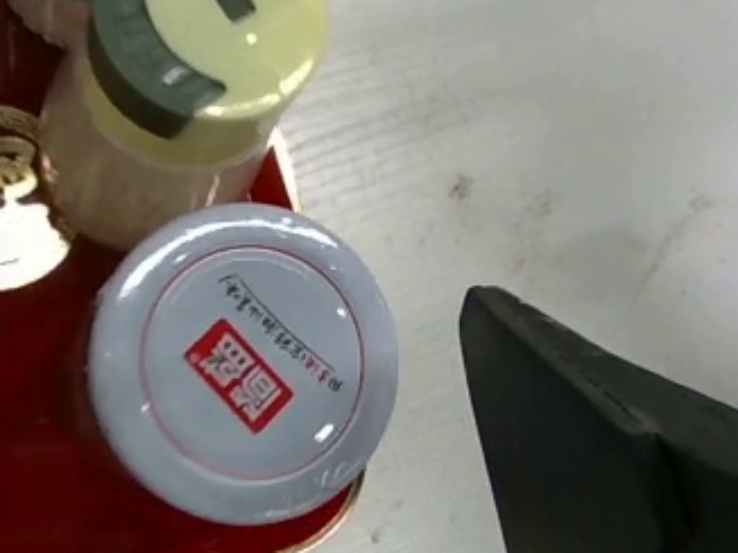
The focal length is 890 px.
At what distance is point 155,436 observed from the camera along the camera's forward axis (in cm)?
16.2

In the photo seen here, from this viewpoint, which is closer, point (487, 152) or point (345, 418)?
point (345, 418)

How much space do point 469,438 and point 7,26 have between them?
0.195m

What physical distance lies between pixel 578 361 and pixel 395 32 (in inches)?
8.59

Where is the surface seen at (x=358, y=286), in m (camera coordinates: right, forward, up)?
(-0.002, 0.183, -0.002)

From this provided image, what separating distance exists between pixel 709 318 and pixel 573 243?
0.196 ft

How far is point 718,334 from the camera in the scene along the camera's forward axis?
33.9 centimetres

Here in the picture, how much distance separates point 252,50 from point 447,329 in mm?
152

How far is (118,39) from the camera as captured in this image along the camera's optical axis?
0.158 meters

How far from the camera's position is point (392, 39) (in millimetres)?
306

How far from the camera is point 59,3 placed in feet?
0.739

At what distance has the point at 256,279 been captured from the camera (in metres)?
0.174

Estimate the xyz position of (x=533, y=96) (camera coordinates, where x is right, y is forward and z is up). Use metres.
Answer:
(0.058, 0.324, 0.065)

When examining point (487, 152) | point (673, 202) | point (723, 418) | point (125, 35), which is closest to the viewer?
point (723, 418)

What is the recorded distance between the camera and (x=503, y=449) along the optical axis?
131mm

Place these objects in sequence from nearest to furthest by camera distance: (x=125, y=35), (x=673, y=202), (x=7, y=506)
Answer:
1. (x=125, y=35)
2. (x=7, y=506)
3. (x=673, y=202)

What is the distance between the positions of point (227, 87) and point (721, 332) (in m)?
0.239

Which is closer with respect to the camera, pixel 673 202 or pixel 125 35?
pixel 125 35

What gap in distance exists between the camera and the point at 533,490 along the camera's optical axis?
0.119 metres

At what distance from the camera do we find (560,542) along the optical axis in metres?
0.110

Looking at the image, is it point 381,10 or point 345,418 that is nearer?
point 345,418

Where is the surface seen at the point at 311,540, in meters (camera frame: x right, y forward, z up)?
(-0.017, 0.259, -0.075)

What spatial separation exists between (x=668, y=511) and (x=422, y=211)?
223mm
